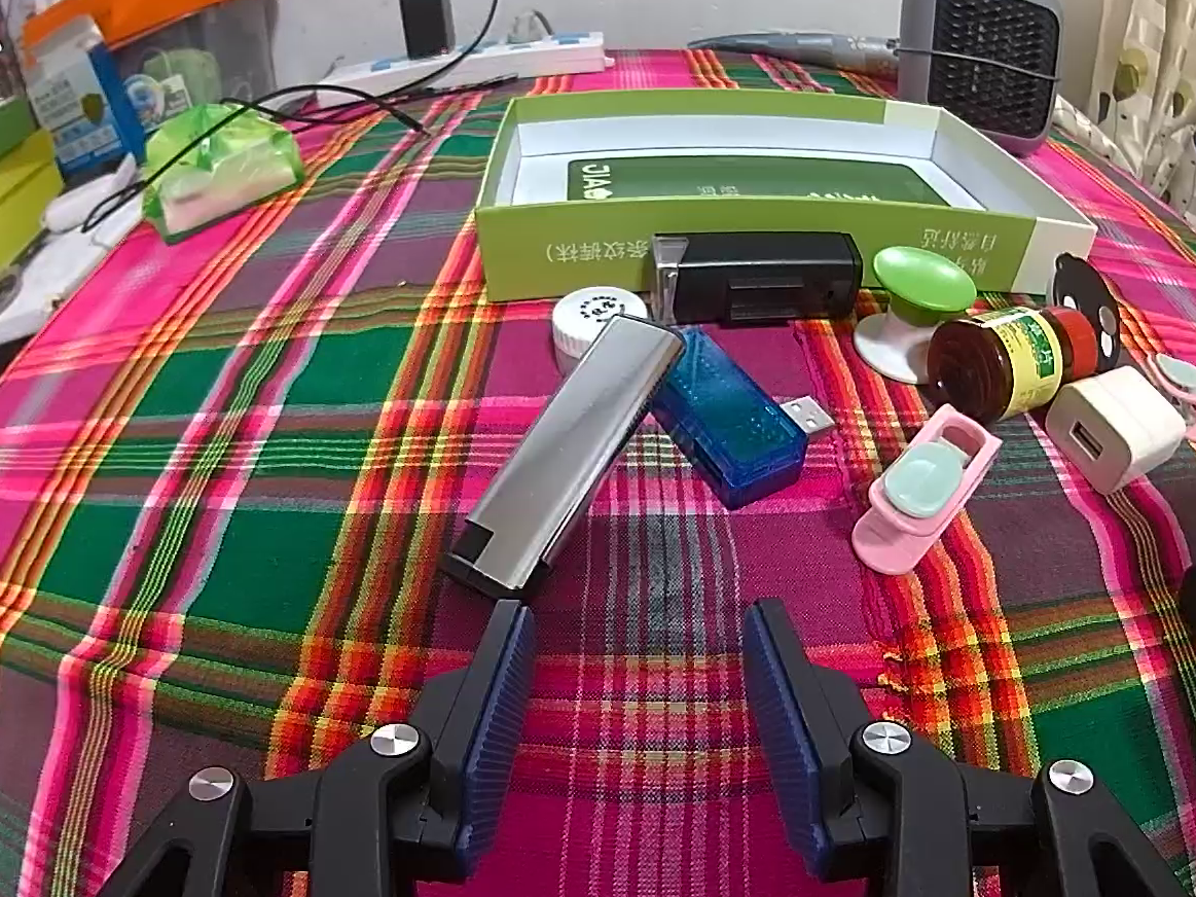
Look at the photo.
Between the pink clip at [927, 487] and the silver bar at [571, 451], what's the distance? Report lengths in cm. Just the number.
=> 7.8
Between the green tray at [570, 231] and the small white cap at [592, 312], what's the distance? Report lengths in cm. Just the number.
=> 3.5
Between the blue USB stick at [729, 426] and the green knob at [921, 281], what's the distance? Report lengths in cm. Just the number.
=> 7.7
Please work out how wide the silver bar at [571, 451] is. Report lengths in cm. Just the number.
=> 2.0
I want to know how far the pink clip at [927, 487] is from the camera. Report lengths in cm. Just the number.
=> 12.4
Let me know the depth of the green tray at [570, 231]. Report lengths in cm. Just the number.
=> 18.9
